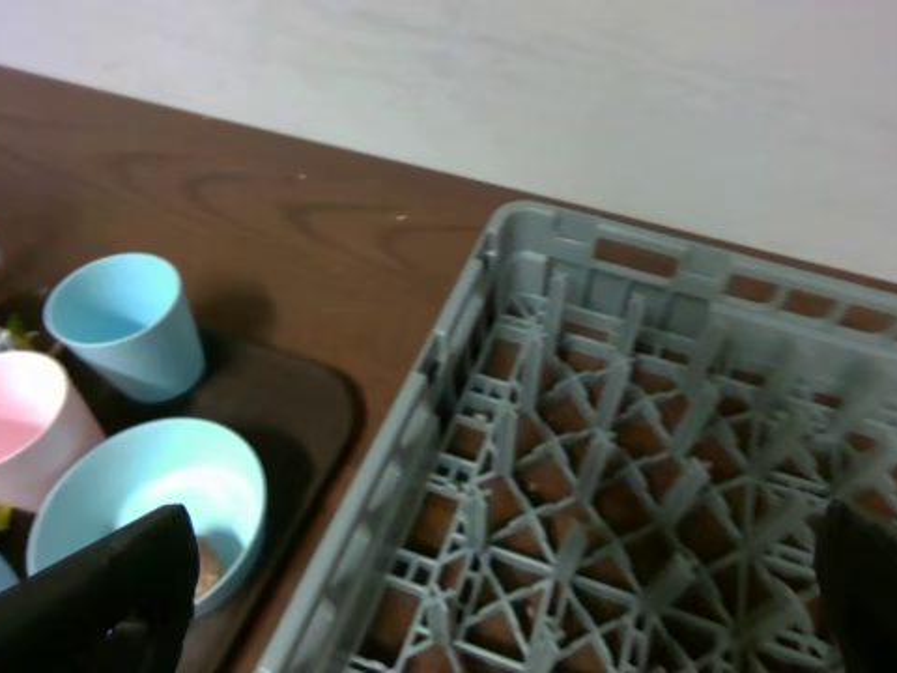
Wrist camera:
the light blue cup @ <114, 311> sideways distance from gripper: left: 268 millimetres
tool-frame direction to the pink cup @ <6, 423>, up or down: down
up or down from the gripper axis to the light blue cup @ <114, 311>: down
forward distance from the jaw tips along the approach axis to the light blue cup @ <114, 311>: 301 millimetres
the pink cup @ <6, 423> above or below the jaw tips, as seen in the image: above
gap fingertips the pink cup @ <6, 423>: 394 millimetres
